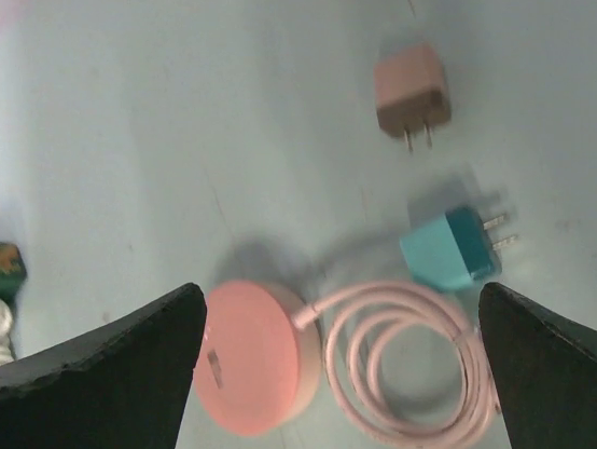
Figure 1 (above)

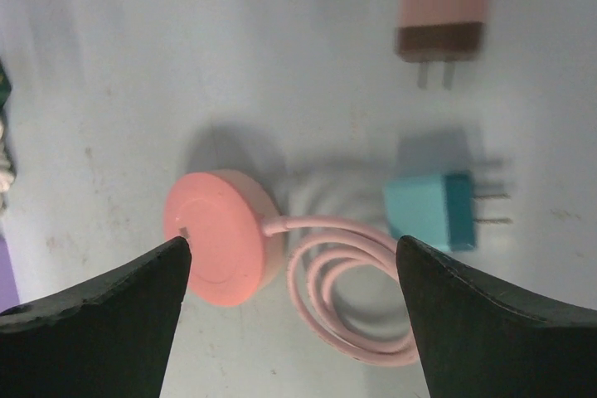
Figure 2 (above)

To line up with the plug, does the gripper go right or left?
right
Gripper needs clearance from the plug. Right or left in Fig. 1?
left
